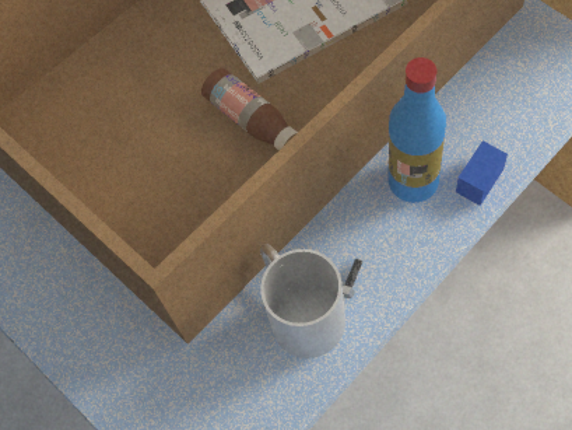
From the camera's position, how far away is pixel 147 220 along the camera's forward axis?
41.96 inches

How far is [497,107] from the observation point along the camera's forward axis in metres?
1.090

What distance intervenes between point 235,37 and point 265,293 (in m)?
0.384

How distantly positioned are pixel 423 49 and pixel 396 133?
0.381ft

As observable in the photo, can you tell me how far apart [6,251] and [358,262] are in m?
0.398

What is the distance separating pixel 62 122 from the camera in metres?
1.132

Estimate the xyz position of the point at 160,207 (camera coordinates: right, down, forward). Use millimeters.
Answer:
(-144, -9, 1071)

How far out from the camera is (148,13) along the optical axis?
1192mm

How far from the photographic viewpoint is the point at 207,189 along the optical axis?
1.075 metres

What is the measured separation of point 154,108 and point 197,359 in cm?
32.0

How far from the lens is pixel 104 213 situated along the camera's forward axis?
107.5 cm

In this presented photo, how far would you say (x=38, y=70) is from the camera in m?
1.150

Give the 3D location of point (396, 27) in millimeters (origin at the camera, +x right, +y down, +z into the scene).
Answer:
(142, -241, 1149)

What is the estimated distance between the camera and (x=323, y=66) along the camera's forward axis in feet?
3.719
